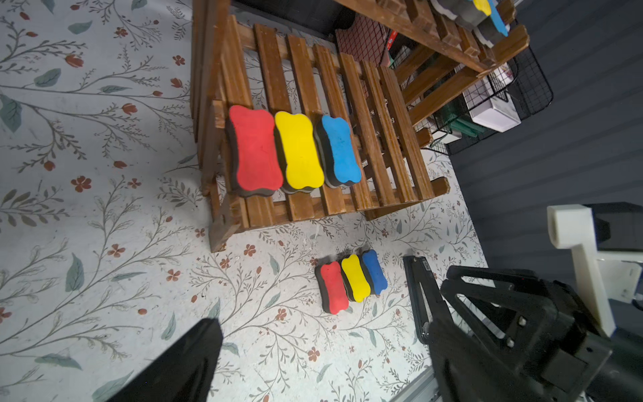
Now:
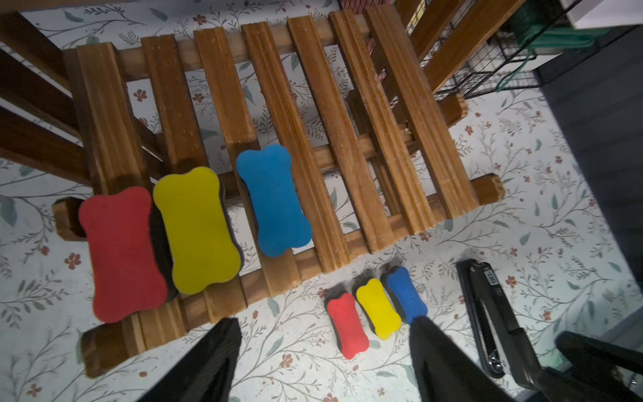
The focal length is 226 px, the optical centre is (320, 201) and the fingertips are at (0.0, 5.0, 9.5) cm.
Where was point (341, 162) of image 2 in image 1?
[368, 146]
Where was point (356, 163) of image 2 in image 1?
[376, 150]
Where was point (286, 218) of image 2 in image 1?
[348, 163]
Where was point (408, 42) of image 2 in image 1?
[400, 93]
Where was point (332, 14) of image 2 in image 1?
[363, 61]
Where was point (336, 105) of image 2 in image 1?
[365, 112]
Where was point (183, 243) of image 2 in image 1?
[293, 154]
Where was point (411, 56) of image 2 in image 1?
[402, 102]
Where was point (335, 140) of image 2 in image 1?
[364, 132]
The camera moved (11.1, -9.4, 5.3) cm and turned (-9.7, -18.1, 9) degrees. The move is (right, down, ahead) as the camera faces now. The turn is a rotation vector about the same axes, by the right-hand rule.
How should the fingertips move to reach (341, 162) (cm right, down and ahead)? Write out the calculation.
In image 1: (368, 146)
Lens distortion: small
With the camera's turn undone = (368, 146) rotated by (9.7, 18.1, -9) degrees = (442, 78)
Parallax in x = 442 - 341 = 101 px
Pixels from centre = 442 - 320 = 122 px
Depth = (focal length * move right - pixels from centre * move ahead) / parallax = (226 * 11.1 - 122 * 5.3) / 101 = (2508.6 - 646.6) / 101 = 1862 / 101 = 18.4 cm
Right of the camera: about 1.7 cm
Down from the camera: about -3.0 cm
Offset = (right, down, depth) - fingertips = (1.7, -3.0, 18.4) - (0.0, 5.0, 9.5) = (1.7, -8.0, 8.9) cm
Would closing now pinch that exact spot? no
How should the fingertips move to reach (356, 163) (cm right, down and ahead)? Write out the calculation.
In image 1: (376, 150)
Lens distortion: small
With the camera's turn undone = (376, 150) rotated by (9.7, 18.1, -9) degrees = (453, 80)
Parallax in x = 453 - 356 = 97 px
Pixels from centre = 453 - 320 = 133 px
Depth = (focal length * move right - pixels from centre * move ahead) / parallax = (226 * 11.1 - 133 * 5.3) / 97 = (2508.6 - 704.9) / 97 = 1803.7 / 97 = 18.6 cm
Right of the camera: about 3.0 cm
Down from the camera: about -2.9 cm
Offset = (right, down, depth) - fingertips = (3.0, -2.9, 18.6) - (0.0, 5.0, 9.5) = (3.0, -7.9, 9.1) cm
Would closing now pinch that exact spot? no
